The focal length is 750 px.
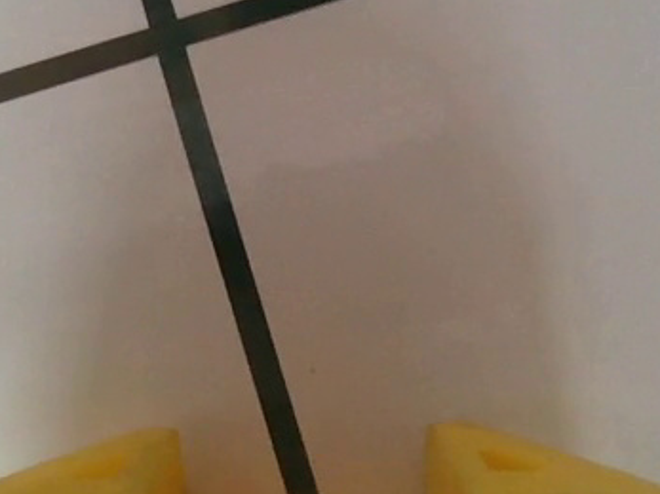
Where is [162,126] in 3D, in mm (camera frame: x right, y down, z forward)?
(-22, -16, 97)

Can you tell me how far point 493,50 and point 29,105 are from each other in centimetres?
6.2

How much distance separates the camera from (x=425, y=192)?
0.098 m

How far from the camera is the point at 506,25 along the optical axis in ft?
0.325

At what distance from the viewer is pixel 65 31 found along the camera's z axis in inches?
3.79

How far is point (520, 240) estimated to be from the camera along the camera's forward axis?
0.099 meters

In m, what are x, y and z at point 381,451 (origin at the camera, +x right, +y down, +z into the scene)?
(0.006, 0.026, 0.098)

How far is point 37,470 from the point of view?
0.255 ft

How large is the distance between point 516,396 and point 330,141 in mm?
40

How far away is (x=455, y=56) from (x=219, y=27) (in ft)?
0.103

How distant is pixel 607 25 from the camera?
10.0 cm

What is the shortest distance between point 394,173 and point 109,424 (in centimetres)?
4.9

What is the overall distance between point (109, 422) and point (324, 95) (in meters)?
0.051

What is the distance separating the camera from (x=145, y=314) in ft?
0.317

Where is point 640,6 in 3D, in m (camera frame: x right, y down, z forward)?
(0.041, -0.032, 0.100)

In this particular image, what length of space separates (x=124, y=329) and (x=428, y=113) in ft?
0.159

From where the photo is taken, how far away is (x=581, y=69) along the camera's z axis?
0.326ft

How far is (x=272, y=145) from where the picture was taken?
9.7 centimetres
